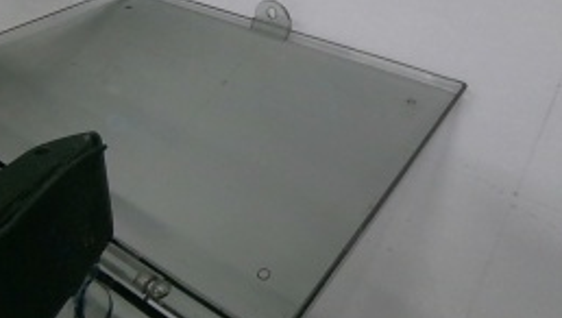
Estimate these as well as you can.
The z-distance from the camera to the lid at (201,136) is 19 centimetres.
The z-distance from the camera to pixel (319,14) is 22 centimetres.
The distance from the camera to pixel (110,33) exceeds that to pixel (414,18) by 3 centimetres.
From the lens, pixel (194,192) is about 17 centimetres away.
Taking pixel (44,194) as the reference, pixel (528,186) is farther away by 8 centimetres.
